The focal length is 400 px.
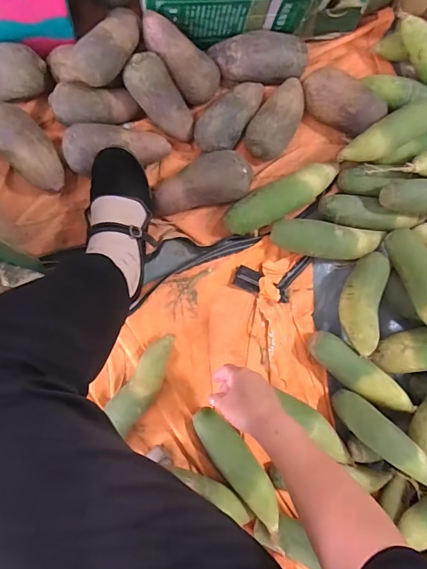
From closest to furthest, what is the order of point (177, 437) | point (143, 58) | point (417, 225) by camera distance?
point (143, 58) < point (177, 437) < point (417, 225)

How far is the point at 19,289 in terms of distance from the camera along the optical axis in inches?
12.41

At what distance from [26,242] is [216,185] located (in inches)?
11.93

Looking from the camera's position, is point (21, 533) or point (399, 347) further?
point (399, 347)

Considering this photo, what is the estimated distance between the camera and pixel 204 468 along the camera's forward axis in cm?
62.9

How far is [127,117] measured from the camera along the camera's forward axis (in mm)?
634

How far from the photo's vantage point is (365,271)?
65.0 cm

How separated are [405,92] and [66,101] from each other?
564 mm

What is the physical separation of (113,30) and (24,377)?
514 mm

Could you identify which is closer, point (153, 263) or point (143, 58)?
point (143, 58)

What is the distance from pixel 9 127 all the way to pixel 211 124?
0.965 feet

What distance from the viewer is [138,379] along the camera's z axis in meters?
0.589

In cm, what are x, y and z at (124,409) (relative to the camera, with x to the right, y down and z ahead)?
(-12.9, 18.1, 57.4)

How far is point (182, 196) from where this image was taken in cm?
61.1

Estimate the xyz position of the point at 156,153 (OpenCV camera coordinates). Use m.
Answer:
(-0.091, -0.210, 0.636)

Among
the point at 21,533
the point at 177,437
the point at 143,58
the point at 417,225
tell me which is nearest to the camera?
the point at 21,533

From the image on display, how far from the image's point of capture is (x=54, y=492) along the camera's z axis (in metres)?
0.255

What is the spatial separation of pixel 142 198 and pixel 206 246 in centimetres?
13.0

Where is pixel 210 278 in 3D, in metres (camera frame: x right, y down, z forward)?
(-0.005, -0.010, 0.665)

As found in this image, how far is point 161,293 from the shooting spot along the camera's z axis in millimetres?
645

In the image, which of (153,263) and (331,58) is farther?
(331,58)

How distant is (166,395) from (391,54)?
2.344 feet

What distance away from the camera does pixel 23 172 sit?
0.582 metres
